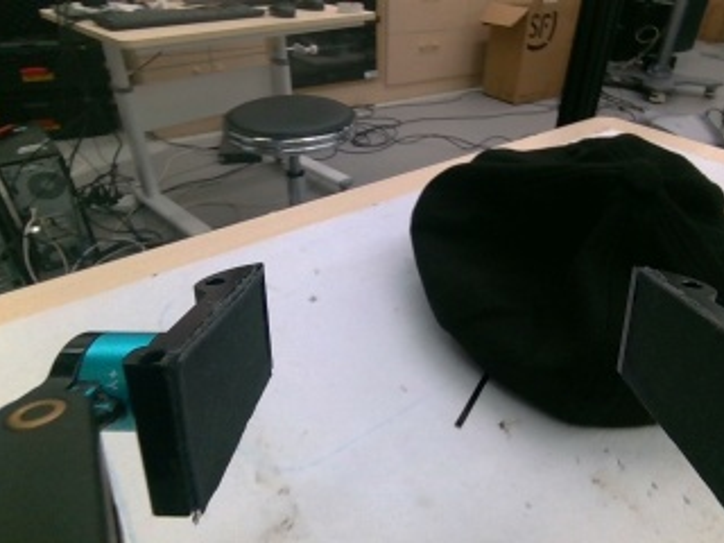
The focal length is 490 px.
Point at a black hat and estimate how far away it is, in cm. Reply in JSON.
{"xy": [539, 220], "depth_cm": 28.8}
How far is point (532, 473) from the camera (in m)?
0.23
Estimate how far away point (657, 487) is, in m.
0.23
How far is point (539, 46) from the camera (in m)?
2.84
